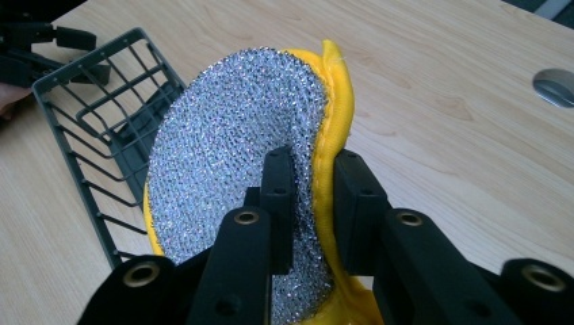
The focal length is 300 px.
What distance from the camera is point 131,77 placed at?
351mm

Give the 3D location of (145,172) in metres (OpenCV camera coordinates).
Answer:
(-0.133, 0.010, 0.277)

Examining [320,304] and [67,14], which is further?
[67,14]

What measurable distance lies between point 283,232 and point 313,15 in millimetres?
358

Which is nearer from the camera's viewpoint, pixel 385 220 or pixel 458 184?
pixel 385 220

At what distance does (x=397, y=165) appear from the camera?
0.27m

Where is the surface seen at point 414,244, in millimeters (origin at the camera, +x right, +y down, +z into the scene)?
(27, 17, 62)

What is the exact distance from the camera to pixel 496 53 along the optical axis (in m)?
0.32

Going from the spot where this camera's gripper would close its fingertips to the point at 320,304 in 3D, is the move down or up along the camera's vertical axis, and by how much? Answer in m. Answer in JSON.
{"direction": "down", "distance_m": 0.038}

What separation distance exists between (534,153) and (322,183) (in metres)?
0.28

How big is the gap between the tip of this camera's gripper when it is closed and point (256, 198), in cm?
3.2

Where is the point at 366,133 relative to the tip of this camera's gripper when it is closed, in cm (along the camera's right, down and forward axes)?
(7.0, -3.5, 17.9)

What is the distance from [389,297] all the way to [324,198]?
33 millimetres

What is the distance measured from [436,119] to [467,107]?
36mm

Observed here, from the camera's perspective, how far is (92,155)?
1.007 ft

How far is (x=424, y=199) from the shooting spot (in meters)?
0.26

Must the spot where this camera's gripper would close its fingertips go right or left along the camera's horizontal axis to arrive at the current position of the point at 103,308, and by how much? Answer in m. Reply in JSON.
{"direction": "left", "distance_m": 0.040}

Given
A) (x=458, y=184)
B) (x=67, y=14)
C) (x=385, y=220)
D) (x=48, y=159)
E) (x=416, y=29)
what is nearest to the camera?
(x=385, y=220)

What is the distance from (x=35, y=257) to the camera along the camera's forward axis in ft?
0.88

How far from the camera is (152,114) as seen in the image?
0.28 metres

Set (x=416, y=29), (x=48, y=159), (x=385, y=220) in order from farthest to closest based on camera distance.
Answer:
(x=416, y=29) > (x=48, y=159) > (x=385, y=220)

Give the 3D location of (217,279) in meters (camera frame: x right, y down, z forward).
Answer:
(-0.012, 0.021, 0.053)

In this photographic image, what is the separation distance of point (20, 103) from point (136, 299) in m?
0.43

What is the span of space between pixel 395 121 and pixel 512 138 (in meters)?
0.11

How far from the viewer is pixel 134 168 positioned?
27.9 centimetres

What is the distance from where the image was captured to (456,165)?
0.883 ft

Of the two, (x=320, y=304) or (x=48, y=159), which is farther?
(x=48, y=159)
